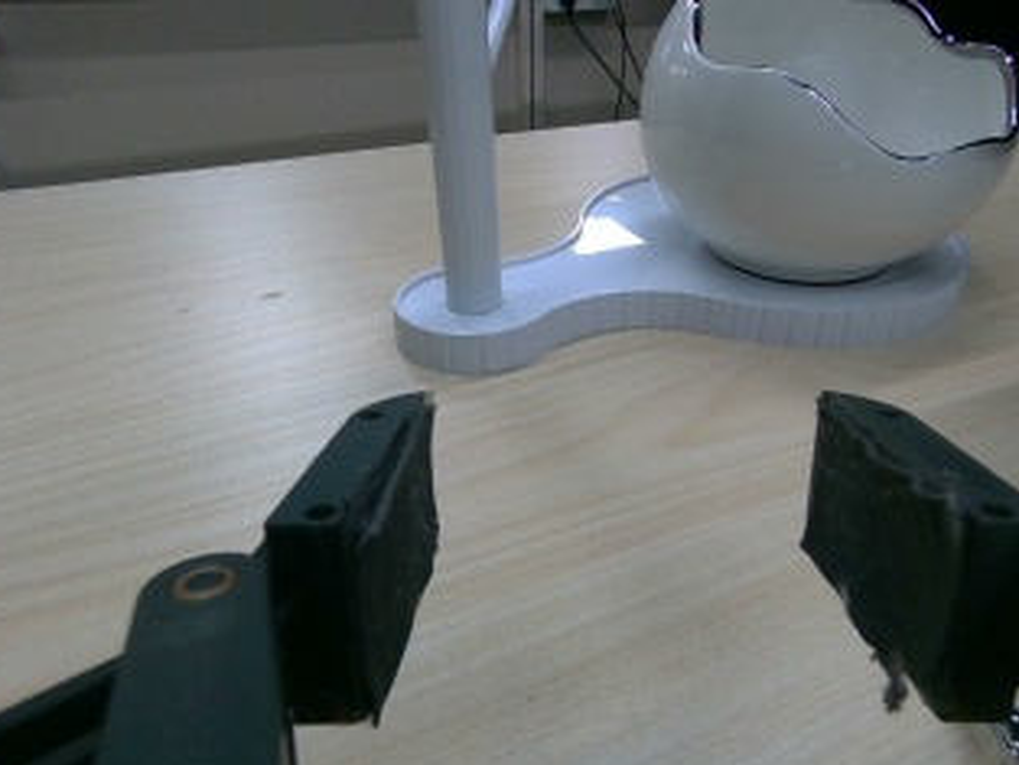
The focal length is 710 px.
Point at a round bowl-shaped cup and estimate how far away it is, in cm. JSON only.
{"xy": [831, 122], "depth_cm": 20.9}
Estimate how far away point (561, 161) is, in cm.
44.6
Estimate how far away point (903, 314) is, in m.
0.256
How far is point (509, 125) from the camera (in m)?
1.634
